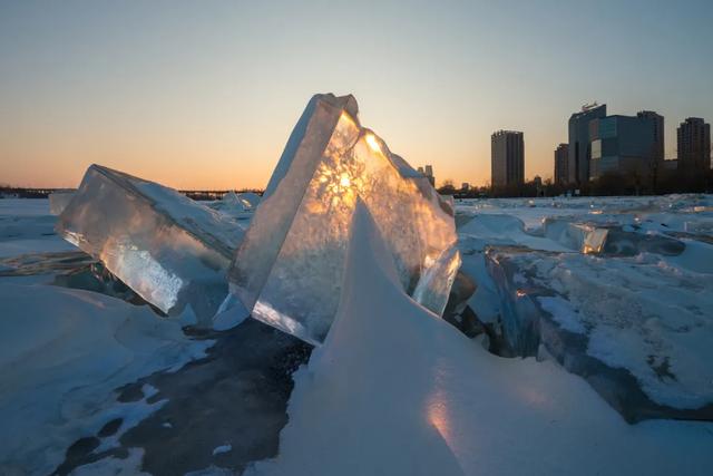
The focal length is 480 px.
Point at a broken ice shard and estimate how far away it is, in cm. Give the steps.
Pixel: (323, 220)
Opposite edges: (247, 307), (403, 162)
Apparent span = √((403 - 247)² + (307 - 162)²) = 213 px
Actual span ≈ 80.0 cm
Distance from the camera = focal length × actual span / apparent span = 480 × 80.0 / 213 = 180.3 cm
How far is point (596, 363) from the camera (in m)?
1.419
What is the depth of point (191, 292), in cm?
251.2
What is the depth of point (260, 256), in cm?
177.8
